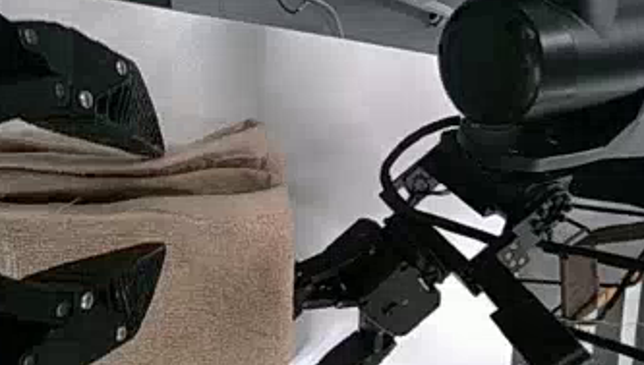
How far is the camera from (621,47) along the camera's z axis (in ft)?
0.785

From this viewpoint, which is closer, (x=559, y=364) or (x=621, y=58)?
(x=559, y=364)

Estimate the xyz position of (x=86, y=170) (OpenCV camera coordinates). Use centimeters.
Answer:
(-13.1, -0.6, 22.9)

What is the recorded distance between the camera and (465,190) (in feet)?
1.027

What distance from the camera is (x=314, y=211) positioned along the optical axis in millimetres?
378

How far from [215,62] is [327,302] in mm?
188

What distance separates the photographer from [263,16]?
49.07 inches

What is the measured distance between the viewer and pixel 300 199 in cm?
36.7

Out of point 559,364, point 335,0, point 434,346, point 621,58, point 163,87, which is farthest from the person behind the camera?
point 335,0

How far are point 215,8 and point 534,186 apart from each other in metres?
1.088

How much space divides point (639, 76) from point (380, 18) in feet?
4.608

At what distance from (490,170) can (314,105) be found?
6.13 inches

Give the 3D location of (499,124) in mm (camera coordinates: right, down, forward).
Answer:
(107, -35, 257)

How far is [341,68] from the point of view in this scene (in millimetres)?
385

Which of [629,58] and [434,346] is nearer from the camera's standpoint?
[629,58]

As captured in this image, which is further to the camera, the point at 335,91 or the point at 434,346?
the point at 434,346

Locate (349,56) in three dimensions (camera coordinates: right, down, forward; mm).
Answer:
(24, -115, 391)

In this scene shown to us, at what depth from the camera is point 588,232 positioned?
206.1 centimetres

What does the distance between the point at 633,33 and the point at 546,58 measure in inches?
2.44

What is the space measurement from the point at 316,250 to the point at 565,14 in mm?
256

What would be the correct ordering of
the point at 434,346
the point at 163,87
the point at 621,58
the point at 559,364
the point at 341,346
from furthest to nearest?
1. the point at 434,346
2. the point at 341,346
3. the point at 163,87
4. the point at 621,58
5. the point at 559,364

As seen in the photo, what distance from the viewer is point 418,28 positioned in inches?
66.89

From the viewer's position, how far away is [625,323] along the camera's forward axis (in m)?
4.132
